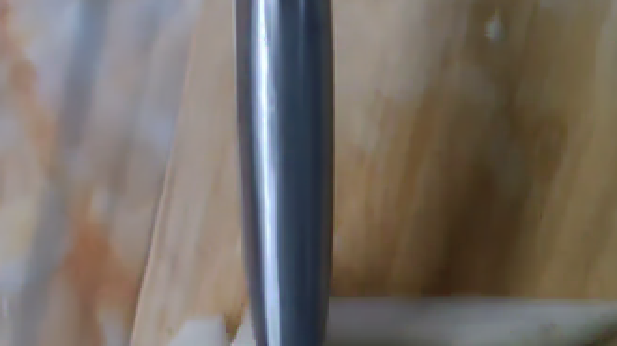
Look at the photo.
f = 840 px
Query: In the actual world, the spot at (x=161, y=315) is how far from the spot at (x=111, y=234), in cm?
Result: 3.5
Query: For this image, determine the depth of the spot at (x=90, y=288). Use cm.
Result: 29.8
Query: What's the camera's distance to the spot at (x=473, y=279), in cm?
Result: 26.5
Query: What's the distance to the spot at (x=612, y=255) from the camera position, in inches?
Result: 10.2
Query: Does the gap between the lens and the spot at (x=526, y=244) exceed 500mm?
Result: no
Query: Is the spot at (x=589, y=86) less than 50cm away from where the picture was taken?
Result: yes
